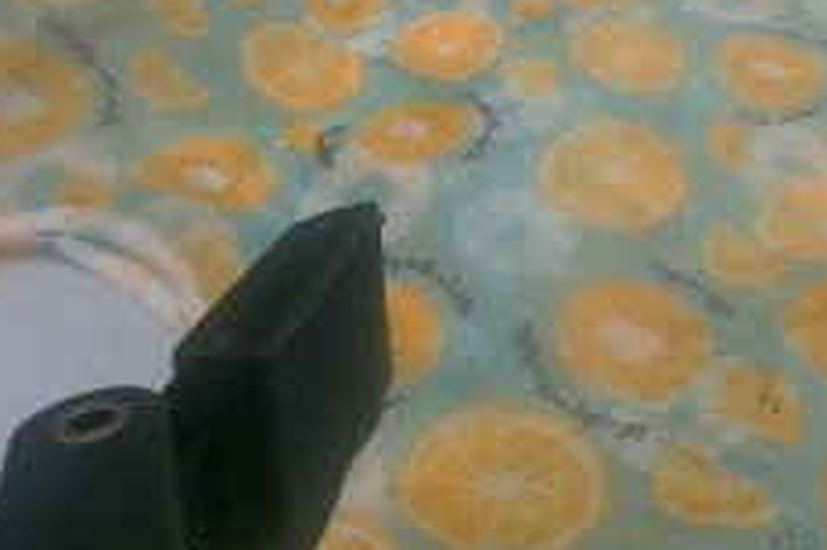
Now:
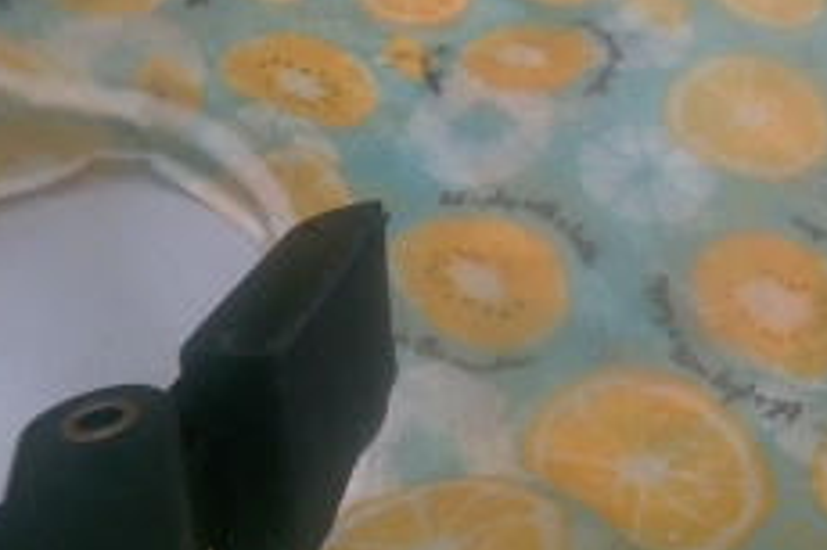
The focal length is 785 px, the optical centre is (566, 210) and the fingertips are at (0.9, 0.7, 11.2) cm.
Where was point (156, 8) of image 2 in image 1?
[71, 135]
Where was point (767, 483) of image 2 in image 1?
[611, 490]
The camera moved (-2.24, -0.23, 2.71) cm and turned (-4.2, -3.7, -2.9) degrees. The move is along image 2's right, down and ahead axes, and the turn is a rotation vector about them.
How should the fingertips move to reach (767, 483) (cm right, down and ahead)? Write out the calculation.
Same point in image 1: (611, 490)
Lens distortion: small
With the camera's turn undone = (611, 490) rotated by (4.2, 3.7, 2.9) degrees = (648, 431)
Disparity in x = 648 - 767 = -119 px
Pixels from centre = 648 - 566 = 82 px
Depth = (focal length * move right - pixels from centre * move ahead) / disparity = (785 * (-2.24) - 82 * 2.71) / (-119) = (-1758.4 - 222.22) / (-119) = -1980.62 / (-119) = 16.6 cm
Right of the camera = (x - centre x) * depth / focal length = (767 - 566) * 16.6 / 785 = 4.3 cm
Down from the camera = (y - centre y) * depth / focal length = (483 - 210) * 16.6 / 785 = 5.8 cm
From the fingertips = (right, down, depth) - fingertips = (4.3, 5.8, 16.6) - (0.9, 0.7, 11.2) = (3.4, 5.1, 5.4) cm
Would the fingertips close on that exact spot? no
